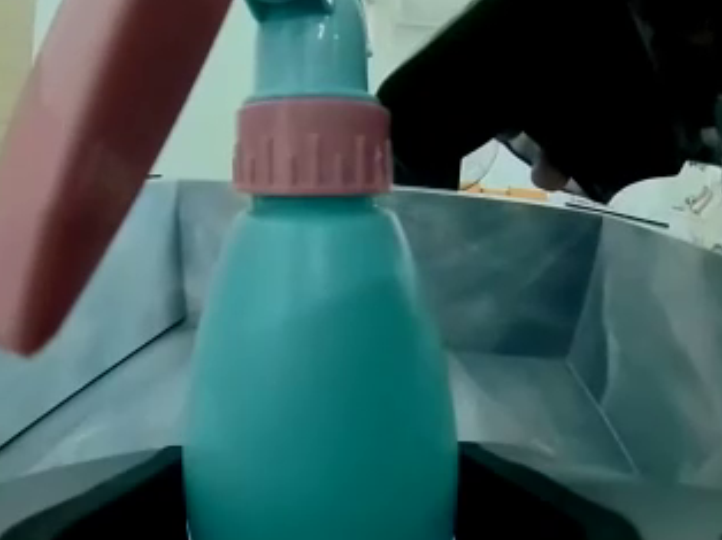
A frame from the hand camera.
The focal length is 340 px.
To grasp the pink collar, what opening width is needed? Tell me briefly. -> About 17 millimetres, judging by the image.
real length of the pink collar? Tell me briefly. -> Estimated 28 millimetres.
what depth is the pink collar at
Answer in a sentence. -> It's roughly 57 millimetres from the lens.
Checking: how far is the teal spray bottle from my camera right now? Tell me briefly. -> About 56 millimetres from the camera.
